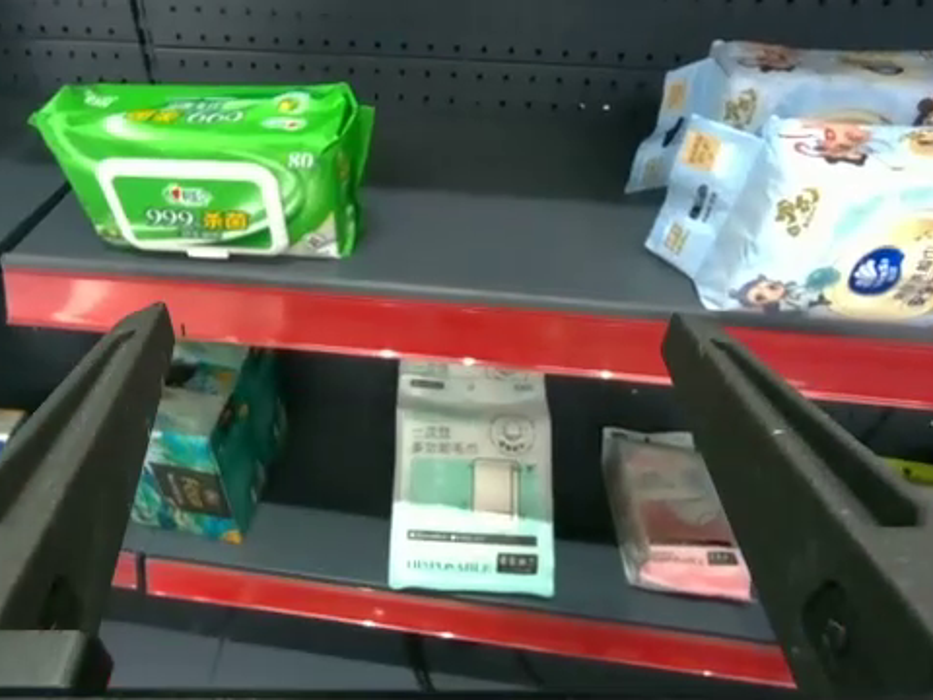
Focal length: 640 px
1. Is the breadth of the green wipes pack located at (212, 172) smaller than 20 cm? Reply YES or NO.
YES
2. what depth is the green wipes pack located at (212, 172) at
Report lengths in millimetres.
about 378 mm
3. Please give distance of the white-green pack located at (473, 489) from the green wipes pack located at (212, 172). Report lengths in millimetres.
about 435 mm
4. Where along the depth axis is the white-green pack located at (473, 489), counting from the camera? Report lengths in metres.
about 0.68 m
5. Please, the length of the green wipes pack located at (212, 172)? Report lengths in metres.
about 0.18 m
